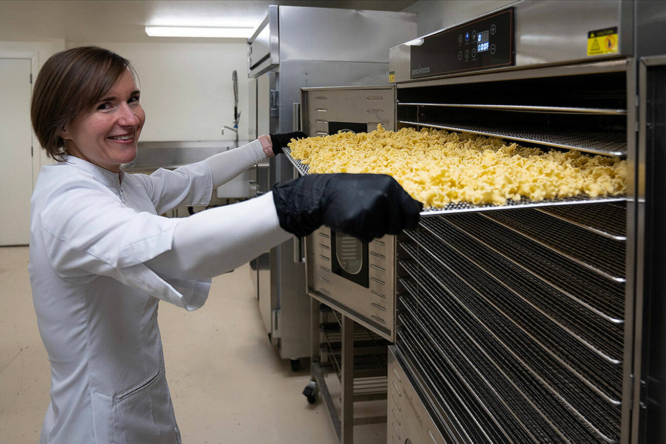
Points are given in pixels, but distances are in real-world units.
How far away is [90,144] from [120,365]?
570 millimetres

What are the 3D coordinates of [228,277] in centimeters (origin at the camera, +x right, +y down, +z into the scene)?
(-98, 52, 534)

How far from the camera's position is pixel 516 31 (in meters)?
1.03

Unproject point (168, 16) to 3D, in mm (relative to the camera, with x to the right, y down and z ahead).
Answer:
(-1417, -1764, 4867)

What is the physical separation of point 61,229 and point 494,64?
895mm

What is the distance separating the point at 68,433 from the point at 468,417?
3.32ft

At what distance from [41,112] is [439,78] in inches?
39.1

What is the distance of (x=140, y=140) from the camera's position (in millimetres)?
6598

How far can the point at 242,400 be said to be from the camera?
3029 millimetres

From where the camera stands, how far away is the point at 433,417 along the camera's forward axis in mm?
1452

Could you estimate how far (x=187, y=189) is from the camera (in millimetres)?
1970

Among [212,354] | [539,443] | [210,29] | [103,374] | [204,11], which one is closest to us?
[539,443]

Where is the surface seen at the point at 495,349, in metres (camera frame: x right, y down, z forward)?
(0.41, 0.32, 1.44)

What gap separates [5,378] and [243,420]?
1519 mm

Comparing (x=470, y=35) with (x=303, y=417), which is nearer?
(x=470, y=35)

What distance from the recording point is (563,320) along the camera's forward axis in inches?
46.5

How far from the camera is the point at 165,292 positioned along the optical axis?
100 cm

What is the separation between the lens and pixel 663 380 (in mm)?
843

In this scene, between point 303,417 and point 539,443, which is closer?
point 539,443

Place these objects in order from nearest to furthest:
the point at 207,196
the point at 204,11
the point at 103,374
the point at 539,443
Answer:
the point at 539,443 < the point at 103,374 < the point at 207,196 < the point at 204,11

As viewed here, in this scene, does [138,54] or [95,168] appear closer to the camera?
[95,168]

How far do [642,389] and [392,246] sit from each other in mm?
945

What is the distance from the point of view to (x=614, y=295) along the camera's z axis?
109 centimetres
